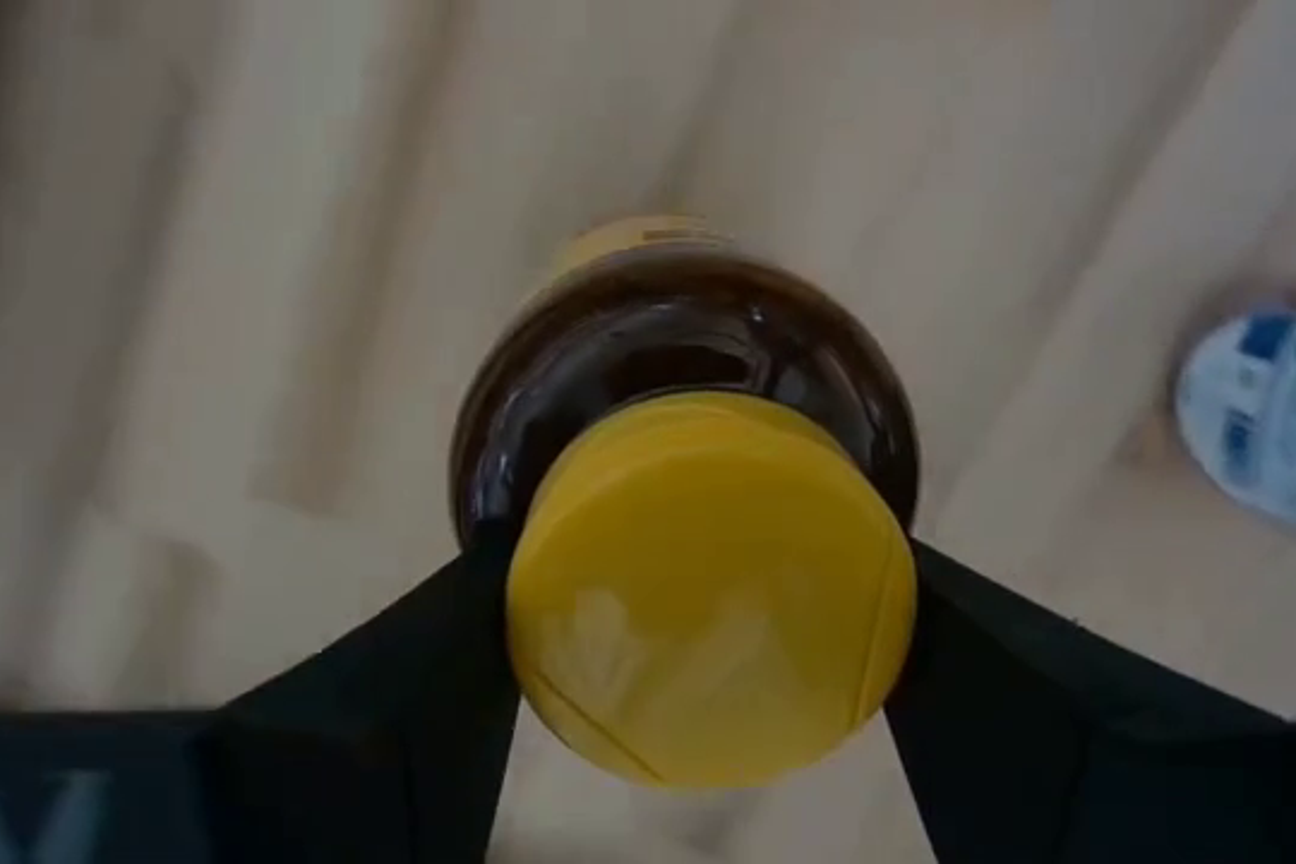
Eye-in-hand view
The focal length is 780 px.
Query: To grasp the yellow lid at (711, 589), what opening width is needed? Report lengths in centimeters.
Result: 4.4 cm
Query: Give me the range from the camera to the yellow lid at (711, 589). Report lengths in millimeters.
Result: 83 mm
